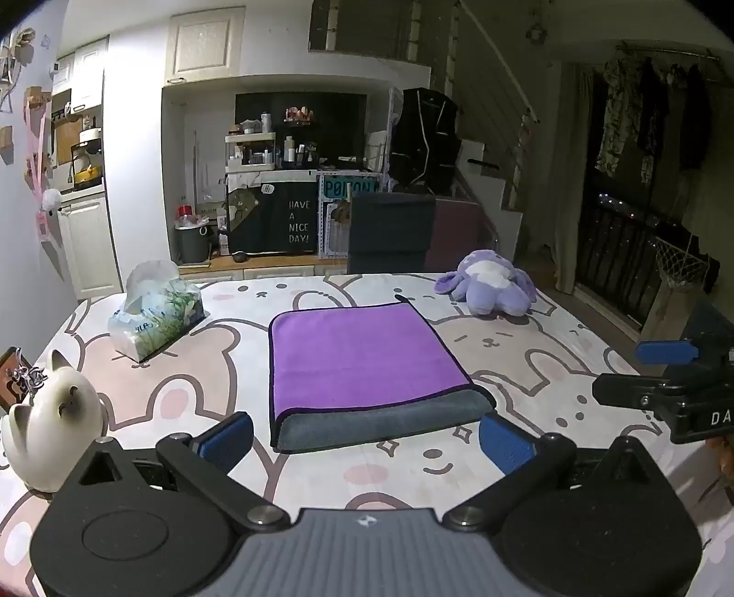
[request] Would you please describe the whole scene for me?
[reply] A black gripper with blue pads reaches over a table covered in a cartoon animal print, where a purple and grey cloth lies flat in the middle. Around it are a tissue pack, a pale cat-shaped ornament and a purple plush toy. Behind the table are a kitchen area with white cabinets, a staircase and some clothes hanging on the right.
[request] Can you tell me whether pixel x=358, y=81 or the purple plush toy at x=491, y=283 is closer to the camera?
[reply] The purple plush toy at x=491, y=283.
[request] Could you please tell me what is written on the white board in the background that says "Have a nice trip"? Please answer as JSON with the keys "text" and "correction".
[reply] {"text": "HAVE A NICE DAY!", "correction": "The board is black rather than white, and its last word is DAY, not trip."}
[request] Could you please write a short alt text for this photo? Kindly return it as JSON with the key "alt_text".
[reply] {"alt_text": "A black gripper over a table with a cartoon animal print, holding a purple cloth, a plush toy, a tissue pack and a cat-shaped ornament, with a kitchen area and stairs behind."}
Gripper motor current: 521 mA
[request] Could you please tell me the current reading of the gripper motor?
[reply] The gripper motor current is 521 mA.
